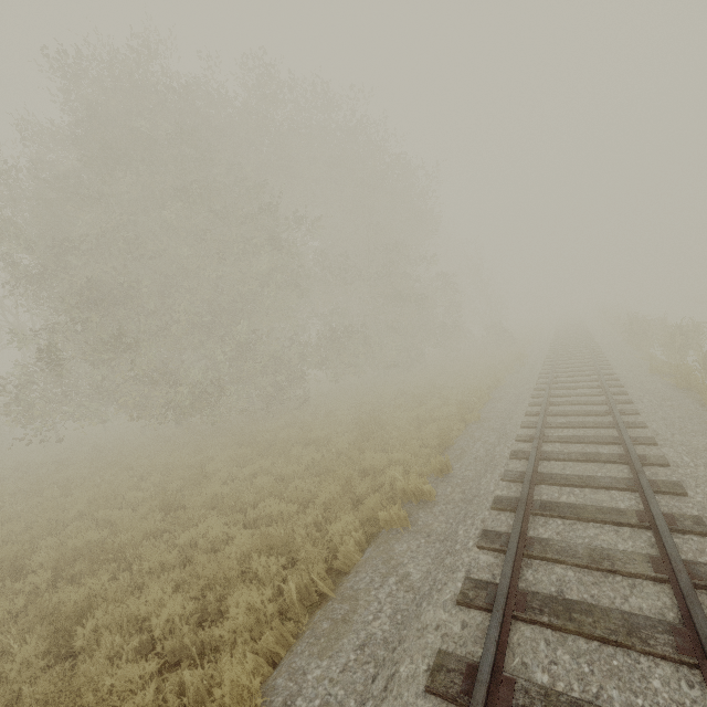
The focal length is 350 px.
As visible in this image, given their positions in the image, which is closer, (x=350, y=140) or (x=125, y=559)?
(x=125, y=559)

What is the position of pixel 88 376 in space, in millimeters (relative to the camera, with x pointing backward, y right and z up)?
(-13344, -9987, -855)

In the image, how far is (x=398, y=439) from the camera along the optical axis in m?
10.7

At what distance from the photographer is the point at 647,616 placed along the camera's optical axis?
129 inches

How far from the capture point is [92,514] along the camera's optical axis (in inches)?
339

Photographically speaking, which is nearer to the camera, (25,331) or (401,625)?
(401,625)

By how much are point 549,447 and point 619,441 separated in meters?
1.26

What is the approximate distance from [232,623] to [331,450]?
251 inches

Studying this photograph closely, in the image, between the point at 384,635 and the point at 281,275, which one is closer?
the point at 384,635

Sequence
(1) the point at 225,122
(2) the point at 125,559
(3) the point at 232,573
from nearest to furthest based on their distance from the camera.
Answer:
(3) the point at 232,573, (2) the point at 125,559, (1) the point at 225,122

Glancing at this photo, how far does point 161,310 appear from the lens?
52.6 feet

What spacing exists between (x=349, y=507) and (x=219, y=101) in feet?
62.6

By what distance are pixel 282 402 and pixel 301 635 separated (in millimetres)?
14635

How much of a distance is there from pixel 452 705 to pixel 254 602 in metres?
2.71

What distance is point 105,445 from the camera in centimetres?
1572

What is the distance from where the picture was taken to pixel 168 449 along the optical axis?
13.6 metres

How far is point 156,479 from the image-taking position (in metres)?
10.1

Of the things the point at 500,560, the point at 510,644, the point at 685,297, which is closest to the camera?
the point at 510,644

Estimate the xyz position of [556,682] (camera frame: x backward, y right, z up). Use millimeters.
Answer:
(-2902, 1664, -2698)

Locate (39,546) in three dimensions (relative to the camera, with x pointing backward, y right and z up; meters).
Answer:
(-7.25, -6.45, -3.96)

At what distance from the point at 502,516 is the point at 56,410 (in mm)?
16878

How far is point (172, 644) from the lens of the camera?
456 centimetres

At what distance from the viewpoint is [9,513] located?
1010 cm
